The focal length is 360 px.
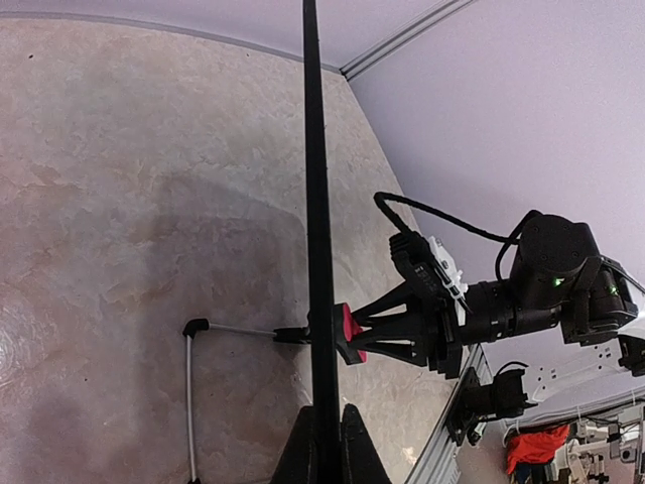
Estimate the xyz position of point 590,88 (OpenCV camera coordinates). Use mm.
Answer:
(539, -312, 530)

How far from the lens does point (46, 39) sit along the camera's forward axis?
0.248 m

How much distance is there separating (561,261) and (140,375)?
1.109 feet

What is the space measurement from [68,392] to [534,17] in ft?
3.050

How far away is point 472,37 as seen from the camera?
2.122 feet

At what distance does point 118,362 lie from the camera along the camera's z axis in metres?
0.231

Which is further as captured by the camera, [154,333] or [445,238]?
[445,238]

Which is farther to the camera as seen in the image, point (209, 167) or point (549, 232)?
point (209, 167)

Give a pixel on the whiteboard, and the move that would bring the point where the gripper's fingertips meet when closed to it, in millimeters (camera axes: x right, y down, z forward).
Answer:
[319, 202], offset (-2, -62, 6)

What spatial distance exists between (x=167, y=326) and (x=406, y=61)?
29.83 inches

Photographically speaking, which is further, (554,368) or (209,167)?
(554,368)

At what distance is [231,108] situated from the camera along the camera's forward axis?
0.433m

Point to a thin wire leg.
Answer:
[188, 383]

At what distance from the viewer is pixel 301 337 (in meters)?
0.367

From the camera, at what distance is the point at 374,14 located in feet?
2.017

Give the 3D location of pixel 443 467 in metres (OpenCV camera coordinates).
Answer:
(0.207, 0.387, 0.505)

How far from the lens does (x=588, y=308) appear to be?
0.260 metres

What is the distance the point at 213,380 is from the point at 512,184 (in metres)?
0.678

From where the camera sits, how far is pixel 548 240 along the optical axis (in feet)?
0.773
